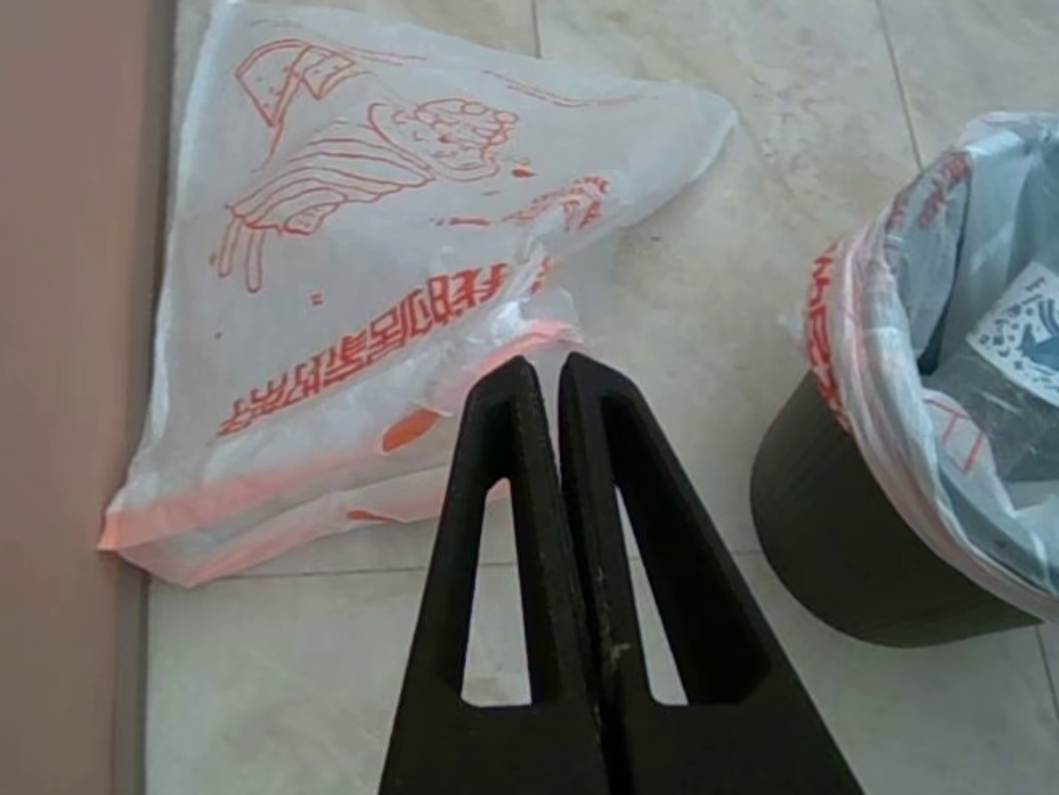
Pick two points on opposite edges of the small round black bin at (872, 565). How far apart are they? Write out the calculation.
Physical span: about 16.8 cm
Opposite edges: (759, 446), (945, 642)
Apparent span = sqrt((945 - 759)^2 + (642 - 446)^2) = 270 px
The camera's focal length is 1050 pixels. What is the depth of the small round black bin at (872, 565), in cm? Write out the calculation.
Distance from the camera = focal length * physical span / apparent span = 1050 * 16.8 / 270 = 65.3 cm
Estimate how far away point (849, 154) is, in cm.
87.1
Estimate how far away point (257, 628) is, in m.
0.669
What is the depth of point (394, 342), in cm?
47.4
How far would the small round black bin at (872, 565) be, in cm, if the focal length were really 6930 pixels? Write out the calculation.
Distance from the camera = focal length * physical span / apparent span = 6930 * 16.8 / 270 = 431.2 cm
